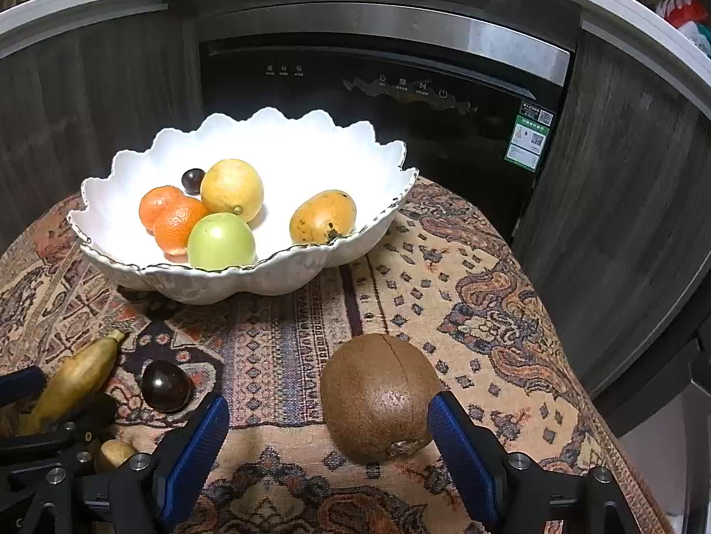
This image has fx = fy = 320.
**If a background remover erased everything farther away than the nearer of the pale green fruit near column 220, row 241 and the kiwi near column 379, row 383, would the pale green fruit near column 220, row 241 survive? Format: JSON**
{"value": "no"}

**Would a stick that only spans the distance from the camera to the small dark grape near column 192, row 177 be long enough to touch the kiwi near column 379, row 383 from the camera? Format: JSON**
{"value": "yes"}

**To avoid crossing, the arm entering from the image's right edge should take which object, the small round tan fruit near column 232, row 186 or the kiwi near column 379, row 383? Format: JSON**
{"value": "the kiwi"}

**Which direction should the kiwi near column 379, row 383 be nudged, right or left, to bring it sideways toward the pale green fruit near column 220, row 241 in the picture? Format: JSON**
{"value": "left"}

